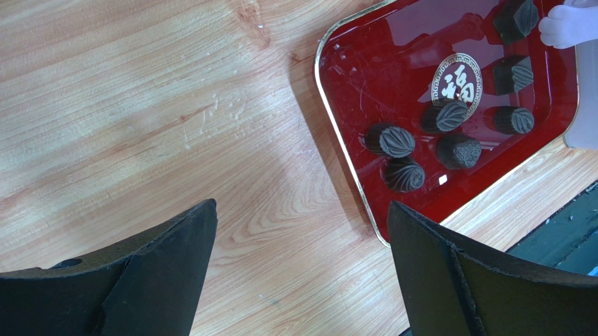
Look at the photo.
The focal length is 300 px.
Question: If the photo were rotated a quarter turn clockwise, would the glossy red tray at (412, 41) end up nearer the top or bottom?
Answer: bottom

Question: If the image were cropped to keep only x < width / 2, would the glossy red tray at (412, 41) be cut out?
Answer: yes

